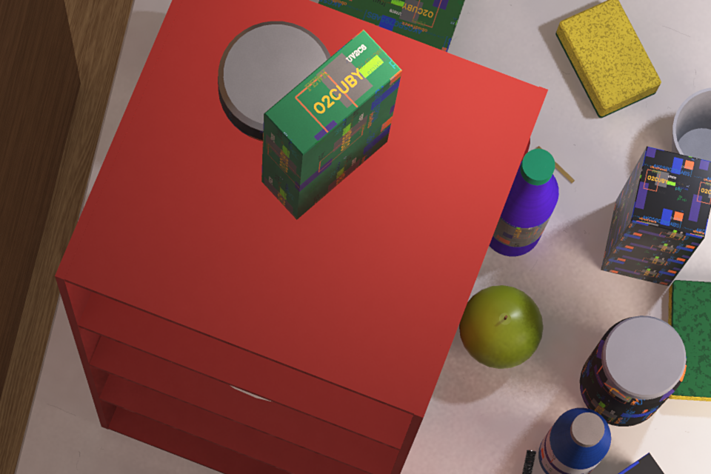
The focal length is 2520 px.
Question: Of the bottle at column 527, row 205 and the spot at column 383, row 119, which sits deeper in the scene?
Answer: the bottle at column 527, row 205

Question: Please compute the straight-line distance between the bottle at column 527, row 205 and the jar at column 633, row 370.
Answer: 0.2 meters

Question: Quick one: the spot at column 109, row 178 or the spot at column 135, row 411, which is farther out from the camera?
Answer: the spot at column 135, row 411

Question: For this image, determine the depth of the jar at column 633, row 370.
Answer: 2.3 meters

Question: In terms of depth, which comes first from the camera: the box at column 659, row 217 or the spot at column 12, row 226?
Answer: the box at column 659, row 217

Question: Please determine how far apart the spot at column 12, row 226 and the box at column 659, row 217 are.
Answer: 1.1 meters

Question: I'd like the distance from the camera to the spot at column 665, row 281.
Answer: 2.5 meters

